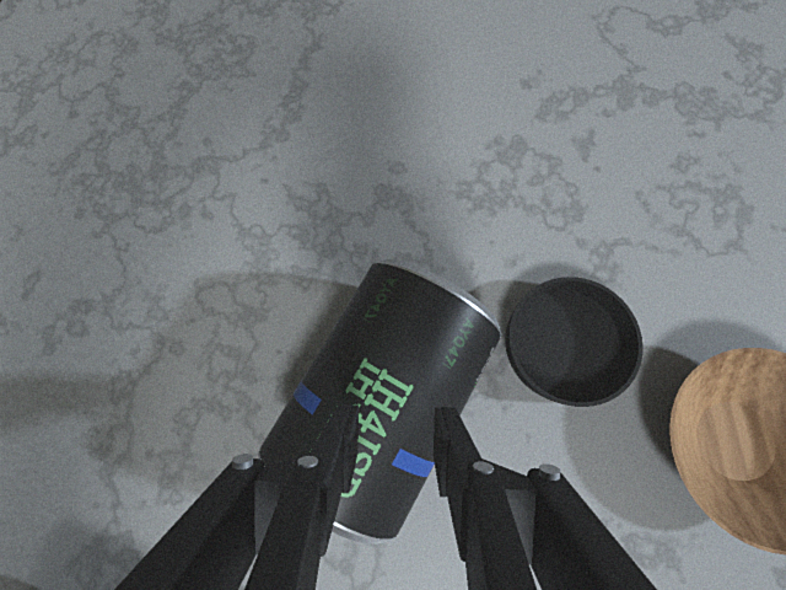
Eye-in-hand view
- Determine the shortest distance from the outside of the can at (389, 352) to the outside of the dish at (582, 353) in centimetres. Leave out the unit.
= 1.2
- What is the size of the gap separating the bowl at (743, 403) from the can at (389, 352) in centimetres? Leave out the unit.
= 9.2
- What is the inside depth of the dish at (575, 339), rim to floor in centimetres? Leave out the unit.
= 1.6
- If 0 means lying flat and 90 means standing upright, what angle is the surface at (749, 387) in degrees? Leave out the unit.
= 41
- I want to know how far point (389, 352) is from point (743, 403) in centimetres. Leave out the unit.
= 20.3
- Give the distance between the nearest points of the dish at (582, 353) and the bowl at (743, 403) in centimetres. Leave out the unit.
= 1.9
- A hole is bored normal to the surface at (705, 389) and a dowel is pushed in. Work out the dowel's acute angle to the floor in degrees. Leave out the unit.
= 49
